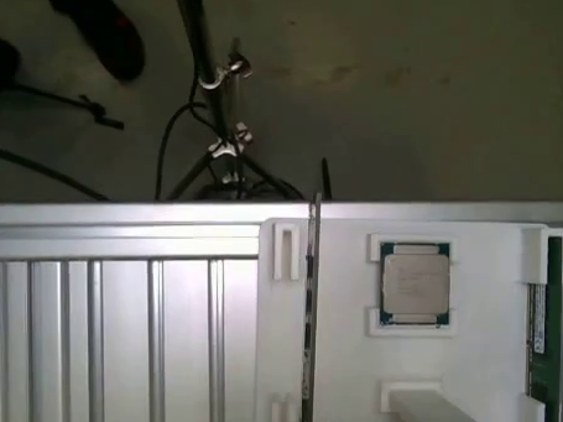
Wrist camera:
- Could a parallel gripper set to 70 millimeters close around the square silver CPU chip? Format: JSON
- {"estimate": true}
